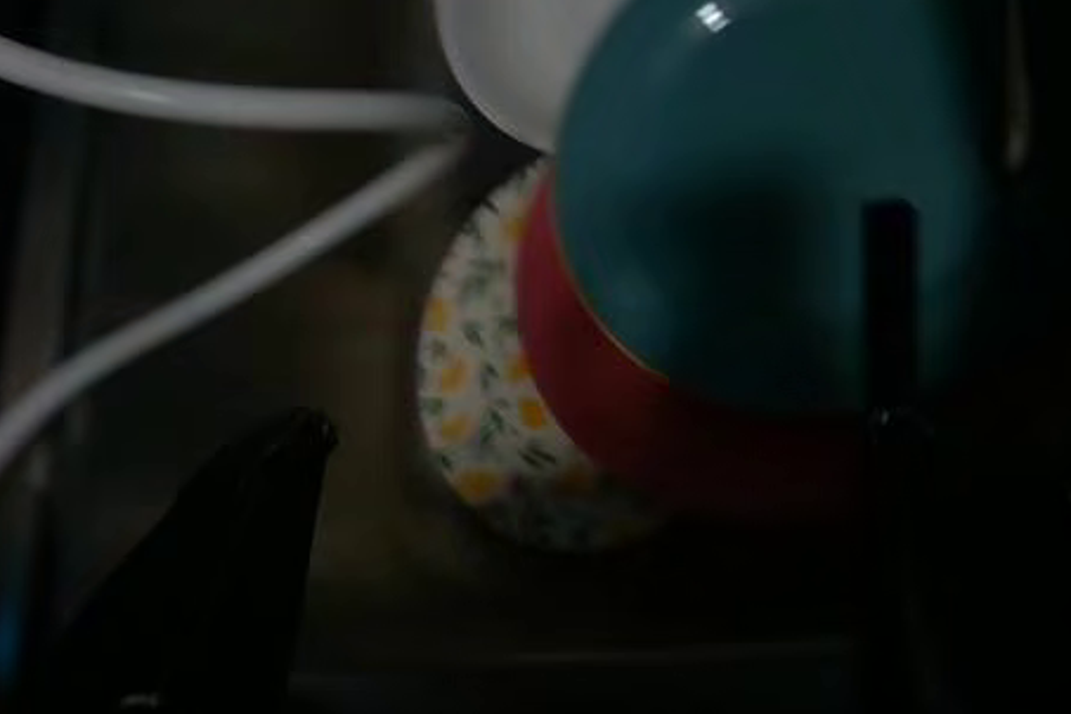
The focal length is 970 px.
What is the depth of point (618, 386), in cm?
35.9
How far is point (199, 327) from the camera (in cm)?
35.9
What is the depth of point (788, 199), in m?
0.343
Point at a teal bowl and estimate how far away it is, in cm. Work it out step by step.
Position in the image: (805, 72)
Opposite edges: (557, 166), (1000, 135)
Apparent size = sqrt((1000 - 557)^2 + (166 - 135)^2) = 444 px
True size ≈ 16.3 cm
Distance from the camera = focal length * true size / apparent size = 970 * 16.3 / 444 = 35.6 cm
